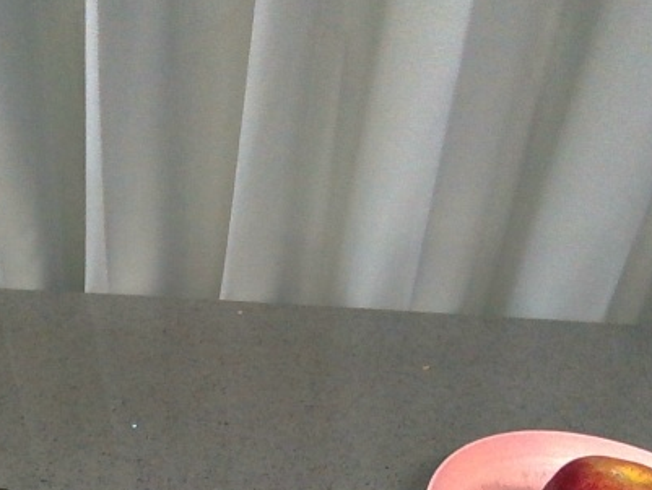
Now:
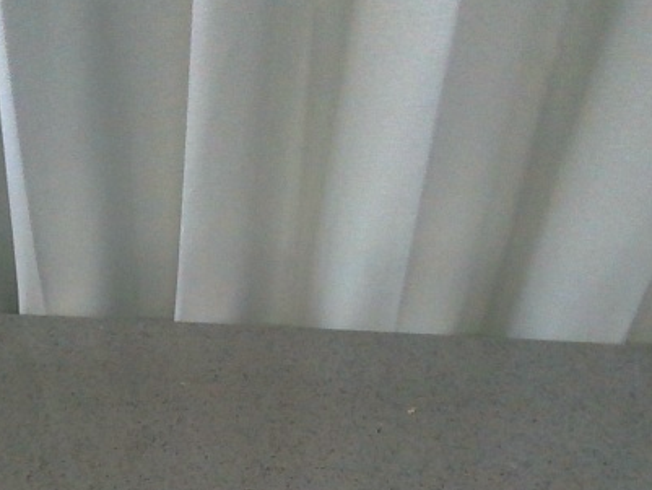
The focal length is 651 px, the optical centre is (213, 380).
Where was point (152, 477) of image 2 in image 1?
[215, 412]
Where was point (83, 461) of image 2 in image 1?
[157, 400]
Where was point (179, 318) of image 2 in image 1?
[224, 296]
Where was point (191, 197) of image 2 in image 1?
[241, 191]
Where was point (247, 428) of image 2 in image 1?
[290, 379]
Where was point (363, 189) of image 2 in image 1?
[385, 186]
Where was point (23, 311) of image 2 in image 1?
[88, 290]
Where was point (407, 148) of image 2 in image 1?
[422, 152]
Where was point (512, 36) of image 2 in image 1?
[509, 62]
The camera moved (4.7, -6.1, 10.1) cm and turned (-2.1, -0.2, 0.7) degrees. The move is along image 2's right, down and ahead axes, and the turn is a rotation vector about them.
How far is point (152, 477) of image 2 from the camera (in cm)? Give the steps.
Same point in image 1: (215, 412)
Lens distortion: small
Without the rotation = (215, 412) rotated by (2.1, 0.2, -0.7) degrees = (218, 388)
Shift in y = 388 − 477 = -89 px
Pixels from centre = 388 − 380 = 8 px
Depth = (focal length × move down − pixels from centre × move ahead) ÷ shift = (651 × (-6.1) − 8 × 10.1) ÷ (-89) = (-3971.1 − 80.8) ÷ (-89) = -4051.9 ÷ (-89) = 45.5 cm
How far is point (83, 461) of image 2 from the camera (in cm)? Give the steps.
Same point in image 1: (157, 400)
Lens distortion: small
Without the rotation = (157, 400) rotated by (2.1, 0.2, -0.7) degrees = (159, 377)
Shift in y = 377 − 461 = -84 px
Pixels from centre = 377 − 380 = -3 px
Depth = (focal length × move down − pixels from centre × move ahead) ÷ shift = (651 × (-6.1) − (-3) × 10.1) ÷ (-84) = (-3971.1 − (-30.3)) ÷ (-84) = -3940.8 ÷ (-84) = 46.9 cm
